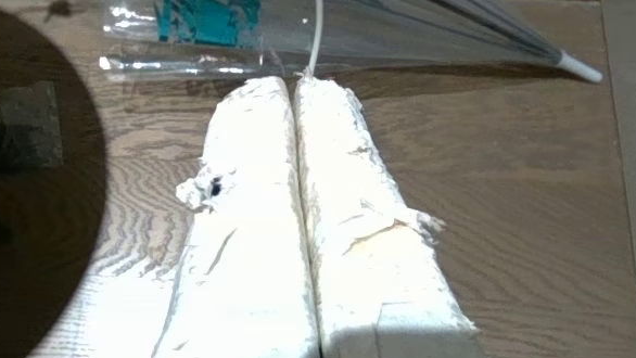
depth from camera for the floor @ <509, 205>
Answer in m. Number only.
0.809
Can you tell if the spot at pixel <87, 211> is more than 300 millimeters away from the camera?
yep
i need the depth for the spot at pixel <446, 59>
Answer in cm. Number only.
78.0
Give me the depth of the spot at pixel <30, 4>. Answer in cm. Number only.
80.8
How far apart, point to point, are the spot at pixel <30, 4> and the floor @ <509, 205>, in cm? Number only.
60.6
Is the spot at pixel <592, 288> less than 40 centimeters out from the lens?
nope
